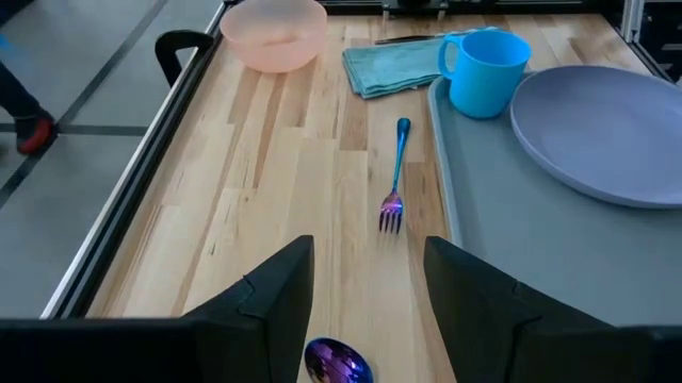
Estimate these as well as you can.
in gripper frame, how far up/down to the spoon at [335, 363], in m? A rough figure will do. The TCP, moving up or down in the end effector's frame to center on the spoon at [335, 363], needs to go 0.17 meters down.
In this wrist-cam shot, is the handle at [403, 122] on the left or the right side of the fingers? Should be right.
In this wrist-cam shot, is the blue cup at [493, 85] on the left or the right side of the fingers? Should be right.
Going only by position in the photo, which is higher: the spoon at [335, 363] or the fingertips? The fingertips are higher in the photo.
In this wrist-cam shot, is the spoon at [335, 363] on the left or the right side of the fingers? Should be left.
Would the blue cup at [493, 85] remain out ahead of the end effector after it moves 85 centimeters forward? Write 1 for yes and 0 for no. 0
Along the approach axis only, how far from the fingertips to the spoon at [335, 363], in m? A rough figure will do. 0.12 meters along the approach axis.
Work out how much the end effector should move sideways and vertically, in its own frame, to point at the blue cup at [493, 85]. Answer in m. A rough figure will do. You'd move 0.18 meters to the right and 0.04 meters up.
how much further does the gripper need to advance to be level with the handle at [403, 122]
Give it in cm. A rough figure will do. That'd be 39 centimeters.
